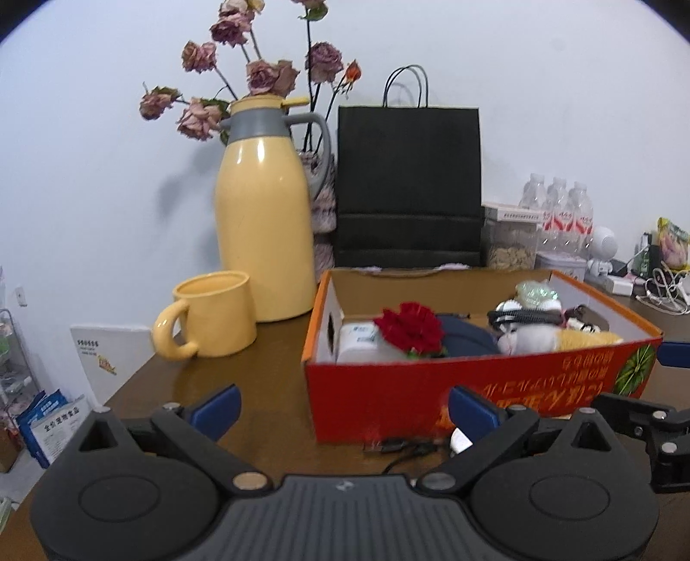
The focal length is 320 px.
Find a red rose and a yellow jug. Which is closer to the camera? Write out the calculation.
Red rose: pixel (413, 330), depth ≈ 23.2 cm
Yellow jug: pixel (264, 195), depth ≈ 37.8 cm
Depths: 23.2 < 37.8
Closer to the camera: red rose
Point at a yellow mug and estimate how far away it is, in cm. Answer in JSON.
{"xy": [214, 306], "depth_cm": 32.4}
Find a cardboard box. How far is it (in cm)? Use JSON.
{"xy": [358, 402], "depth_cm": 20.0}
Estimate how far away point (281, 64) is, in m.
0.377
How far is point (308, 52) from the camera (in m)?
0.364
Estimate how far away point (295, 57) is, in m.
0.513
